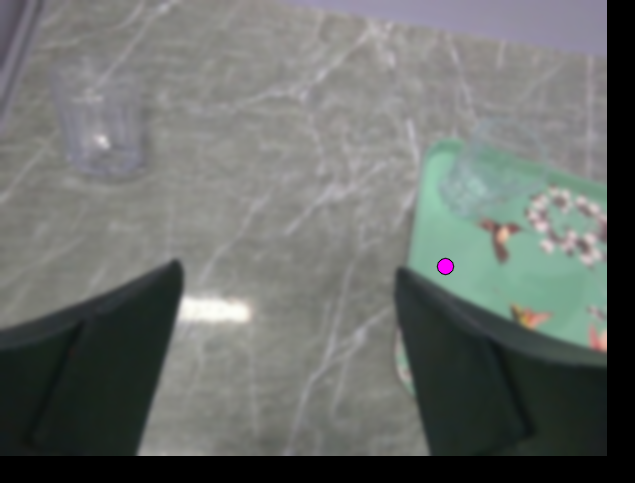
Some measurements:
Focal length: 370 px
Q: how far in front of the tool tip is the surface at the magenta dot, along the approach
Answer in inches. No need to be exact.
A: 6 inches
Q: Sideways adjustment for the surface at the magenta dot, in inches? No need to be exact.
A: Right 7 inches
